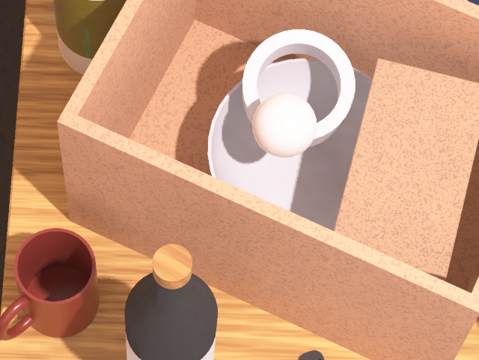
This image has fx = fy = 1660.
the ball seen at (284,125) camera depth ... 4.7ft.
viewer distance to the box seen at (412,166) ... 4.7ft.
depth of point (28,21) ... 5.5ft.
depth reading for the bottle seen at (171,311) ... 4.3ft.
lens-to-point (107,178) distance ... 4.7ft.
point-to-point distance the box seen at (412,166)–the ball seen at (284,125) ... 0.4ft.
point (301,60) distance from viewpoint ... 5.1ft.
